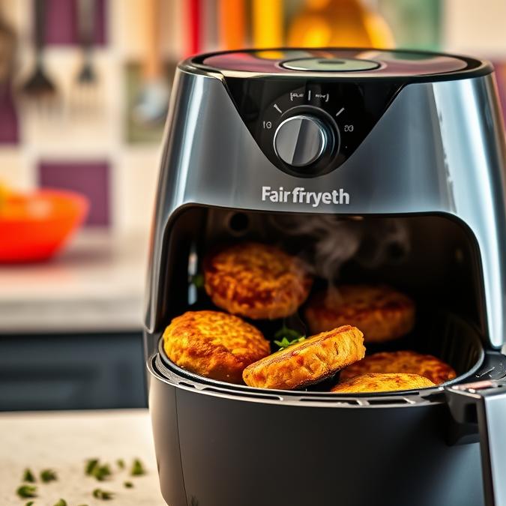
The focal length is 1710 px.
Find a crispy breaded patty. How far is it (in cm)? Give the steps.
Position in the image: (307, 360)
Endpoints: (246, 382), (360, 341)
Span in the image = √((360 - 246)² + (382 - 341)²) = 121 px
Physical span ≈ 7.5 cm
Distance = focal length × physical span / span in the image = 1710 × 7.5 / 121 = 106.0 cm
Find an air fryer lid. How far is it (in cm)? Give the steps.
Position in the image: (339, 63)
Endpoints: (191, 61), (486, 65)
Span in the image = √((486 - 191)² + (65 - 61)²) = 295 px
Physical span ≈ 19.7 cm
Distance = focal length × physical span / span in the image = 1710 × 19.7 / 295 = 114.2 cm
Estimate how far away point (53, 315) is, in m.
1.966
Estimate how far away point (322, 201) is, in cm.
107.5
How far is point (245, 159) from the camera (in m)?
1.091
